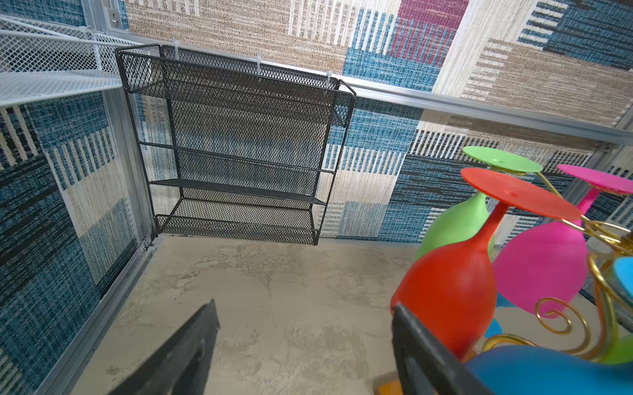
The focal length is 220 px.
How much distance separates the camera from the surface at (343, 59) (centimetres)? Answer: roughly 45 centimetres
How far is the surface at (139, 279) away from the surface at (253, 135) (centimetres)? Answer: roughly 36 centimetres
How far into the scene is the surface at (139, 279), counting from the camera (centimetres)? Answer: roughly 44 centimetres
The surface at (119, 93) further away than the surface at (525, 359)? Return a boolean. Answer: true
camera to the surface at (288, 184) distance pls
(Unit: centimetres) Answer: roughly 55 centimetres
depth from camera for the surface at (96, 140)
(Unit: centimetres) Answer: roughly 40 centimetres
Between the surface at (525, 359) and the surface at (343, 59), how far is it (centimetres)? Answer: roughly 47 centimetres
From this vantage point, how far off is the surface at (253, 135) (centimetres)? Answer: roughly 50 centimetres
